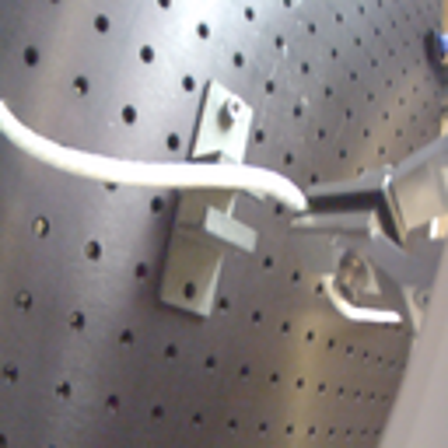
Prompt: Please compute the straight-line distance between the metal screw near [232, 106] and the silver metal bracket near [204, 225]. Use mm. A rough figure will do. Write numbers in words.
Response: Sixty millimetres

